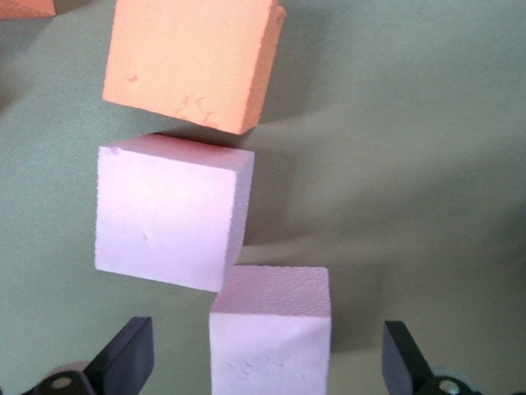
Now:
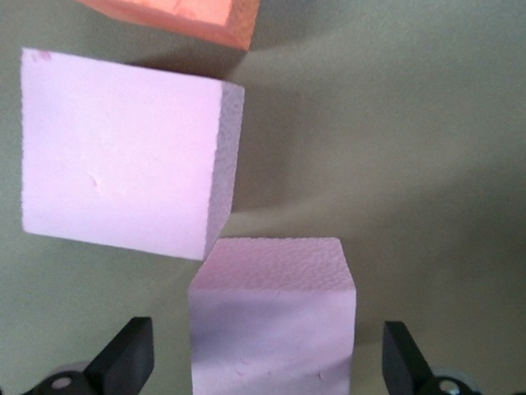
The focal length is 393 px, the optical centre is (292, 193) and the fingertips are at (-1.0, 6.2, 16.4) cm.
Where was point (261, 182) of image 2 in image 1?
[266, 223]
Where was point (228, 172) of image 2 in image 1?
[240, 222]
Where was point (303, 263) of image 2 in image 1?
[296, 291]
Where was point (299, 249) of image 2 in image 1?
[294, 277]
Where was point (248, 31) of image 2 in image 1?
[257, 114]
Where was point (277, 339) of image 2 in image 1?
[273, 350]
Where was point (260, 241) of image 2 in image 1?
[265, 269]
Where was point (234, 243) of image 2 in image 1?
[245, 271]
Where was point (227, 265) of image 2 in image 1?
[238, 291]
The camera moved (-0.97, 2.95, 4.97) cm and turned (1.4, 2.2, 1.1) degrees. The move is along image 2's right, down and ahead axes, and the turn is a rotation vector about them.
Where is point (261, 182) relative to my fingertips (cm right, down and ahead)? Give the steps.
Same point in image 1: (266, 223)
Lens distortion: small
Corrected for the turn = (266, 223) rotated by (-1.4, -2.2, -1.1) degrees = (251, 233)
Disparity in y = 233 − 182 = 51 px
Pixels from centre = 233 − 193 = 40 px
Depth = (focal length × move down − pixels from centre × move ahead) / disparity = (393 × 2.95 − 40 × 4.97) / 51 = (1159.35 − 198.8) / 51 = 960.55 / 51 = 18.8 cm
Right of the camera = (x − centre x) × depth / focal length = (261 − 292) × 18.8 / 393 = -1.5 cm
Down from the camera = (y − centre y) × depth / focal length = (182 − 193) × 18.8 / 393 = -0.5 cm
From the fingertips = (right, down, depth) − fingertips = (-1.5, -0.5, 18.8) − (-1.0, 6.2, 16.4) = (-0.5, -6.7, 2.4) cm
If I closed now, would that point be between the fingertips? no
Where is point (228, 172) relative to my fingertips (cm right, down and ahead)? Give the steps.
Same point in image 1: (240, 222)
Lens distortion: small
Corrected for the turn = (240, 222) rotated by (-1.4, -2.2, -1.1) degrees = (225, 233)
Disparity in y = 233 − 172 = 61 px
Pixels from centre = 233 − 193 = 40 px
Depth = (focal length × move down − pixels from centre × move ahead) / disparity = (393 × 2.95 − 40 × 4.97) / 61 = (1159.35 − 198.8) / 61 = 960.55 / 61 = 15.7 cm
Right of the camera = (x − centre x) × depth / focal length = (228 − 292) × 15.7 / 393 = -2.6 cm
Down from the camera = (y − centre y) × depth / focal length = (172 − 193) × 15.7 / 393 = -0.8 cm
From the fingertips = (right, down, depth) − fingertips = (-2.6, -0.8, 15.7) − (-1.0, 6.2, 16.4) = (-1.6, -7.0, -0.7) cm
If I closed now, would that point be between the fingertips? no
